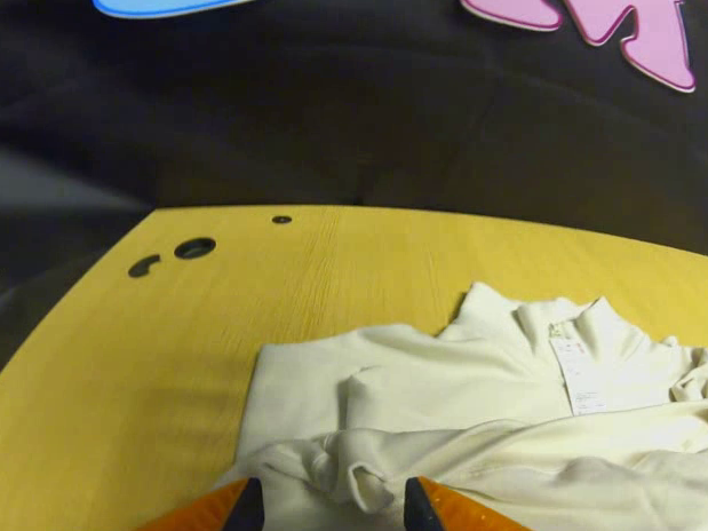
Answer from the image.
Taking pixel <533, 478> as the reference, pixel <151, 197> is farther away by 300 mm.
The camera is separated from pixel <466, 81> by 324 mm.
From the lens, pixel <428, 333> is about 299 mm away.
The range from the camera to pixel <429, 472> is 160 mm.
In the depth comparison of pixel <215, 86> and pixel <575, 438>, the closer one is pixel <575, 438>.
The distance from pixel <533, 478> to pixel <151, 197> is 553 mm.
